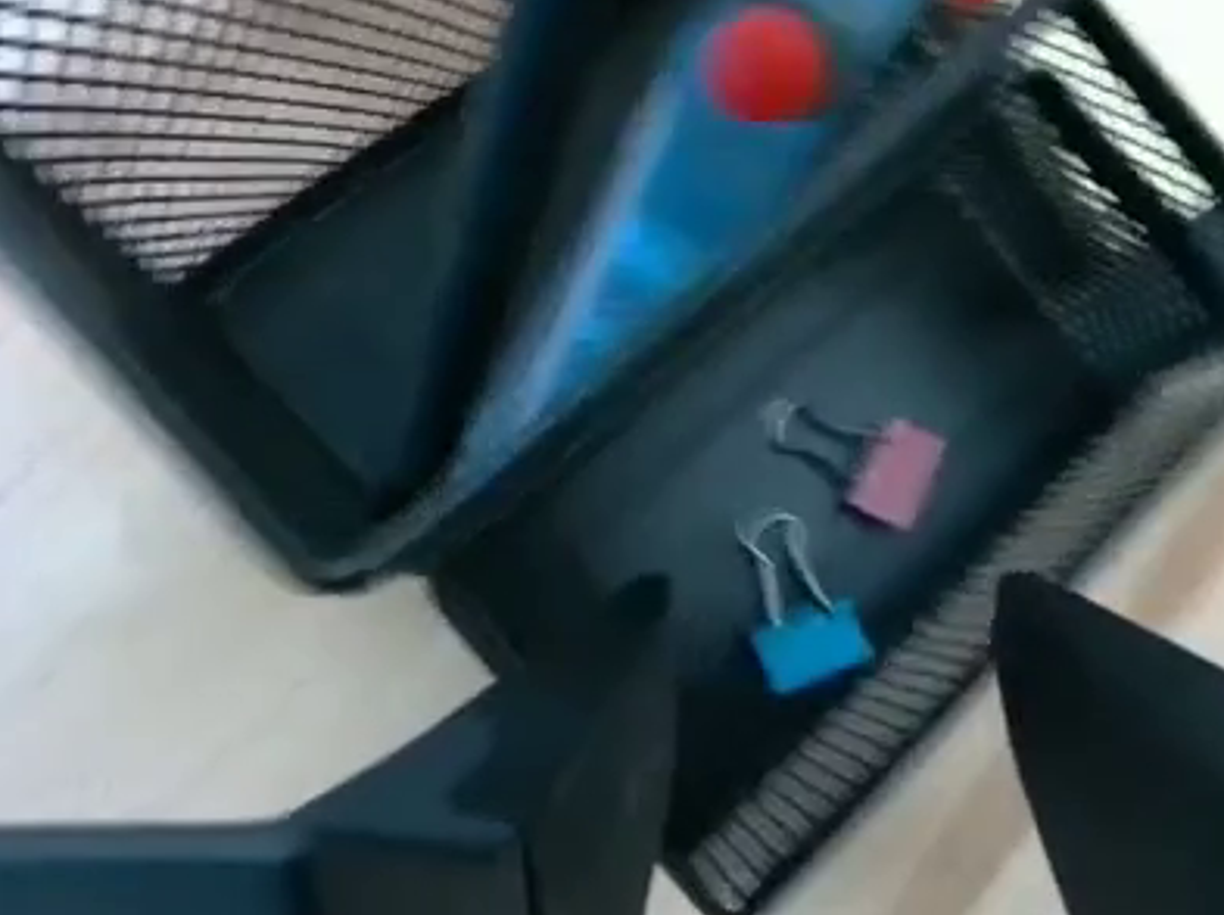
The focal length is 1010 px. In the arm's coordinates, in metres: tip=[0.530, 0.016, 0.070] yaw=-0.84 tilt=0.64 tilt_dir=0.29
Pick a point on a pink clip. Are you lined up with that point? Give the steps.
Pink clip: pixel (889, 465)
Spot straight below the gripper: (722, 633)
Error right in the picture: about 0.025 m
Error up in the picture: about 0.026 m
Picture right, in the arm's axes = (cos(yaw), sin(yaw)) = (cos(-0.84), sin(-0.84)) = (0.667, -0.745)
Picture up, in the arm's axes = (-sin(yaw), cos(yaw)) = (0.745, 0.667)
Move = error right * picture right + error up * picture up = 0.025 * (0.667, -0.745) + 0.026 * (0.745, 0.667) = (0.036, -0.001) m
New position = tip + move = (0.530, 0.016) + (0.036, -0.001) = (0.566, 0.015) m
Length of the move = sqrt(0.036^2 + (-0.001)^2) = 0.036 m
Lined up (within 0.02 m)? 0.036 >= 0.02, so no
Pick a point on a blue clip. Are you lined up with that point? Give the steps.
Blue clip: pixel (808, 645)
Spot straight below the gripper: (722, 633)
Error right in the picture: about 0.012 m
Error up in the picture: about -0.001 m
Picture right, in the arm's axes = (cos(yaw), sin(yaw)) = (cos(-0.84), sin(-0.84)) = (0.667, -0.745)
Picture up, in the arm's axes = (-sin(yaw), cos(yaw)) = (0.745, 0.667)
Move = error right * picture right + error up * picture up = 0.012 * (0.667, -0.745) + (-0.001) * (0.745, 0.667) = (0.007, -0.010) m
New position = tip + move = (0.530, 0.016) + (0.007, -0.010) = (0.537, 0.006) m
Length of the move = sqrt(0.007^2 + (-0.010)^2) = 0.012 m
Lined up (within 0.02 m)? 0.012 < 0.02, so yes
